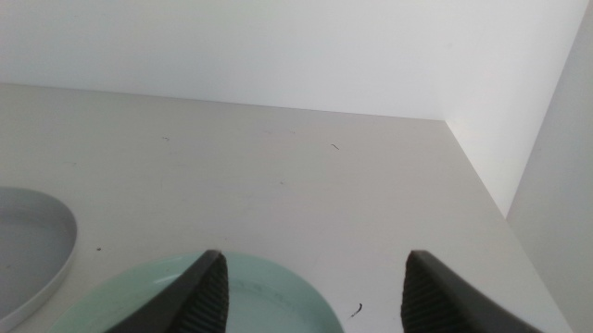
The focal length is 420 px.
### Quick check: fingertips to the mint green bowl at 279,304, along the approach axis, how far (millimeters)? Tell me briefly.
About 154mm along the axis.

### What's the planar correction from the current tool axis to the mint green bowl at 279,304 (millimeters)? Answer in a sentence.
It needs 20mm to the left and 132mm down.

